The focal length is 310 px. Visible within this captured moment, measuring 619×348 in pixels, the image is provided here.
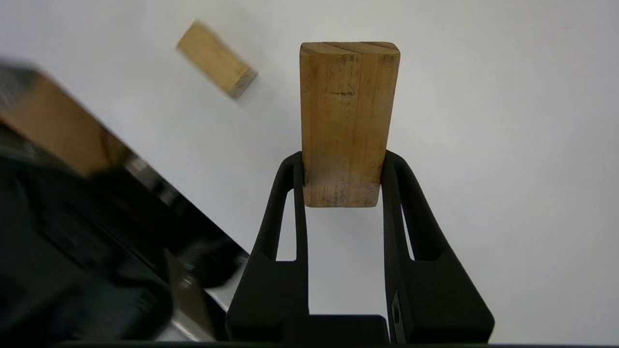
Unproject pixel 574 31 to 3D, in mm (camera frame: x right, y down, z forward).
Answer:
(244, -134, 287)

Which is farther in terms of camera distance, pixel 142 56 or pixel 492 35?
pixel 142 56

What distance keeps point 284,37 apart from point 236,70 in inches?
2.75

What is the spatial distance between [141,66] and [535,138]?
41.1cm

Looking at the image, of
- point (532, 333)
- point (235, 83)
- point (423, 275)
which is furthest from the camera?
point (532, 333)

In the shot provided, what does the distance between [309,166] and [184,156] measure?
25.6 cm

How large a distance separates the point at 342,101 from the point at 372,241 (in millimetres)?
245

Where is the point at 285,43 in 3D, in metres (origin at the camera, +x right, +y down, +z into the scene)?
(-0.025, -0.136, 0.318)

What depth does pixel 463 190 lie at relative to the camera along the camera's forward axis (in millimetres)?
314

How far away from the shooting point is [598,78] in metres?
0.289

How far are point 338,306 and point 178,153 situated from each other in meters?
0.244

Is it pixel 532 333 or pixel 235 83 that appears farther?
pixel 532 333

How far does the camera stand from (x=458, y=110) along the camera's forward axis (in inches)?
12.04

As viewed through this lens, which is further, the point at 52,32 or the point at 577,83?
the point at 52,32

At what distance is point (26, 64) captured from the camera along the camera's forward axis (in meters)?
0.347

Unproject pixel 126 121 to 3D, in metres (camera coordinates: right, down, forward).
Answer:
(-0.203, -0.061, 0.342)

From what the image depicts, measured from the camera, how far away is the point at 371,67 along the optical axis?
10.3 cm

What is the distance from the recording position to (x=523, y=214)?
12.18 inches

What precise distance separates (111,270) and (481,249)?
36.7 cm

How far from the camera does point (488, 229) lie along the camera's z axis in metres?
0.315

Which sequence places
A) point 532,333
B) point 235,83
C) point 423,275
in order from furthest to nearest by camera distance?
point 532,333 > point 235,83 > point 423,275

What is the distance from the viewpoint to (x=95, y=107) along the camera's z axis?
0.343m

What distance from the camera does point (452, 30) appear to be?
0.980 feet
